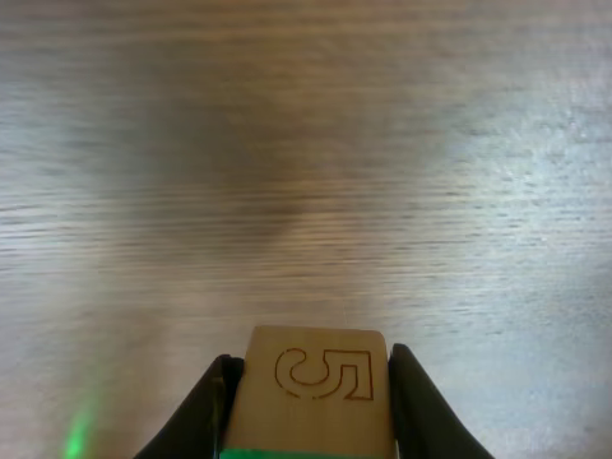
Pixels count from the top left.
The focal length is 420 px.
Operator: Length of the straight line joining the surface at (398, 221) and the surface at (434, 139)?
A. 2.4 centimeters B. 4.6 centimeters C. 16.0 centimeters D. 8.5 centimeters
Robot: A
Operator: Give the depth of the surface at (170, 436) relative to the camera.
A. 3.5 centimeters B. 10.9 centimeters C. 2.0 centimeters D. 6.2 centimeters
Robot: D
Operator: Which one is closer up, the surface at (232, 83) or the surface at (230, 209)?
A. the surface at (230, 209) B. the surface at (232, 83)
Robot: B
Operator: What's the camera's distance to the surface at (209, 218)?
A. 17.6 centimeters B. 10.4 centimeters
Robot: B
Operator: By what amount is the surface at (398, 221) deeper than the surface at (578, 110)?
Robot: 2.2 centimeters
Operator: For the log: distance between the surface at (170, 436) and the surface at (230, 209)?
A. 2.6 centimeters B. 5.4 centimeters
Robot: B
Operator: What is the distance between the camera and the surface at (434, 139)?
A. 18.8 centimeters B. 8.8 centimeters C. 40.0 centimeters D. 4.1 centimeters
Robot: B
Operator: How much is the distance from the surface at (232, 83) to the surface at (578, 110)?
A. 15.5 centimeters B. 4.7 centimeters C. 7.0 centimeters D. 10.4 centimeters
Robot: C
